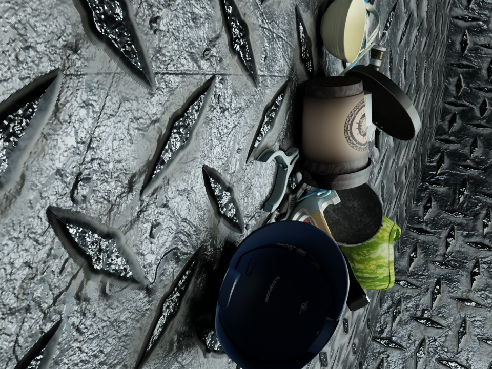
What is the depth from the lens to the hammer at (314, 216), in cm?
100.7
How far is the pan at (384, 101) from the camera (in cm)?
118.5
